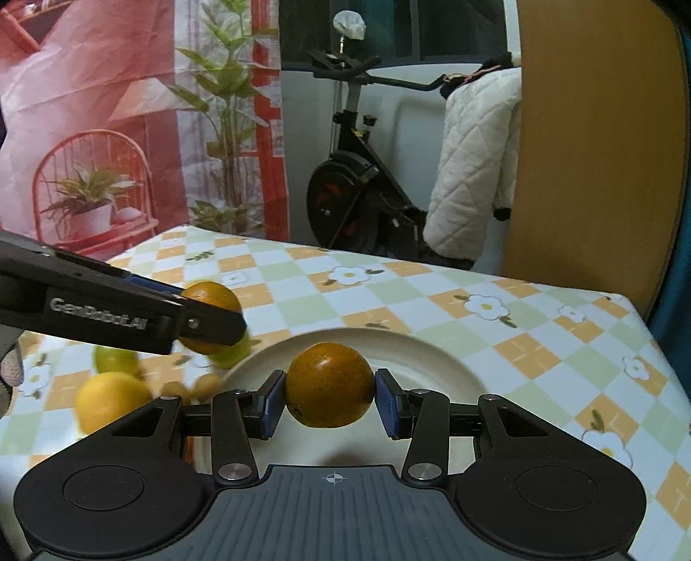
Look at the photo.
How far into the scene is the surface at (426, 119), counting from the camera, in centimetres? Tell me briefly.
The surface at (426, 119) is at a depth of 114.6 cm.
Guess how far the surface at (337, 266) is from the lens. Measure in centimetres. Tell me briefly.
The surface at (337, 266) appears at a camera distance of 45.0 cm.
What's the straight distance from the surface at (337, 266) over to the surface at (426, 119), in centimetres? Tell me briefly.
Taking depth into account, the surface at (337, 266) and the surface at (426, 119) are 106.6 cm apart.
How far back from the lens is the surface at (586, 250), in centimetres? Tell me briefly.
From where the picture was taken, the surface at (586, 250) is about 41.0 cm away.
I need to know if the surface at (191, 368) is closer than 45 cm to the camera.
Yes.
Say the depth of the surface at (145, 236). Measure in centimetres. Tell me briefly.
The camera sees the surface at (145, 236) at a depth of 91.3 cm.
